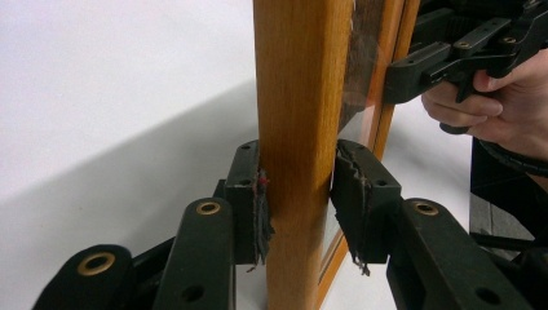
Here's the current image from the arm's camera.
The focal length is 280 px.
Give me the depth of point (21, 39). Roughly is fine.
20 cm

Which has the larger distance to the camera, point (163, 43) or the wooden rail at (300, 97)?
point (163, 43)

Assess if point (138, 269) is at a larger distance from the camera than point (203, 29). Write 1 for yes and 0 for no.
0

